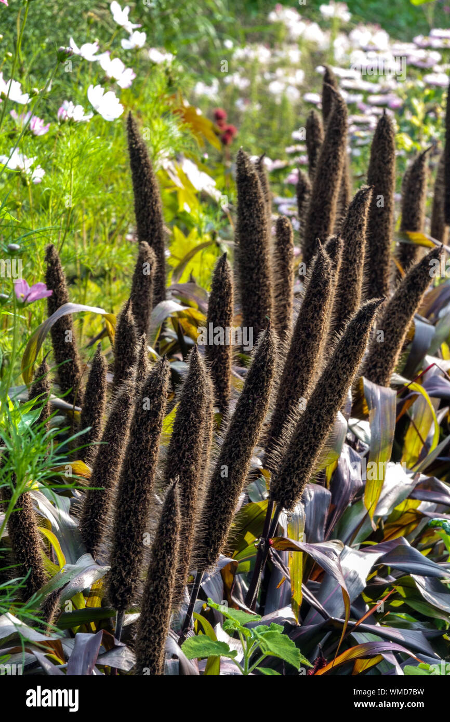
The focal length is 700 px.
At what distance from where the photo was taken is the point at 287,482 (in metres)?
1.93

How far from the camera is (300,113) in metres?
10.2

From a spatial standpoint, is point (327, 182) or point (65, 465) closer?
point (65, 465)

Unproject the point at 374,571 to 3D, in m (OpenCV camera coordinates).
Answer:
(0.53, 0.74, 2.47)

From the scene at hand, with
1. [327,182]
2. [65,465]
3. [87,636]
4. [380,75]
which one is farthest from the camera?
[380,75]

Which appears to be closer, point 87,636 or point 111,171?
point 87,636

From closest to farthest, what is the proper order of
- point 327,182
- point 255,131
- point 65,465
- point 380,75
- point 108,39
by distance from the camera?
point 65,465 → point 327,182 → point 108,39 → point 380,75 → point 255,131

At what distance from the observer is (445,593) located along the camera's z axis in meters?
2.36

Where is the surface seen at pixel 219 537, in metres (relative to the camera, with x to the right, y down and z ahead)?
(-0.02, 0.47, 1.86)

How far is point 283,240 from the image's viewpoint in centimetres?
290

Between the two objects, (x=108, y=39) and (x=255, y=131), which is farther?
(x=255, y=131)

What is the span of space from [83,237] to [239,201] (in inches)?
49.4

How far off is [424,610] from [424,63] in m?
6.16

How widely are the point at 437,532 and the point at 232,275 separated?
3.53 ft

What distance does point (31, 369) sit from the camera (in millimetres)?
2521

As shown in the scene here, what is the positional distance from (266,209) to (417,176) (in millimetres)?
980

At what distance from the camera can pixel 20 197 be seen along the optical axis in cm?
350

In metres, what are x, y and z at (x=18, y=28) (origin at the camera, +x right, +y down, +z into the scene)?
(-0.70, -1.14, 2.38)

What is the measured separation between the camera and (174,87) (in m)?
4.87

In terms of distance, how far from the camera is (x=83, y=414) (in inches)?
88.3

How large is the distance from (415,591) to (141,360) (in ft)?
4.16

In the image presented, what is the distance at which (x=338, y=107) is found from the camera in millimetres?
3113

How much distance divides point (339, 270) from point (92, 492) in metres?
1.25
